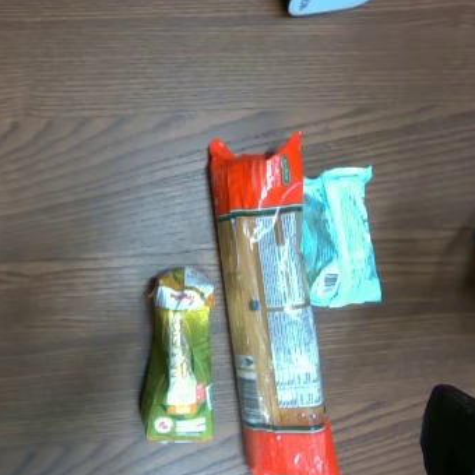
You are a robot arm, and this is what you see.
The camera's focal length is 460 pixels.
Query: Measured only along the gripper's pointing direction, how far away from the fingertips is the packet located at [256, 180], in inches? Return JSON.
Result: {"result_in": 11.4}
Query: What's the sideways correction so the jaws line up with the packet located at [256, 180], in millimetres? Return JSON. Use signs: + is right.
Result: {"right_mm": 65}
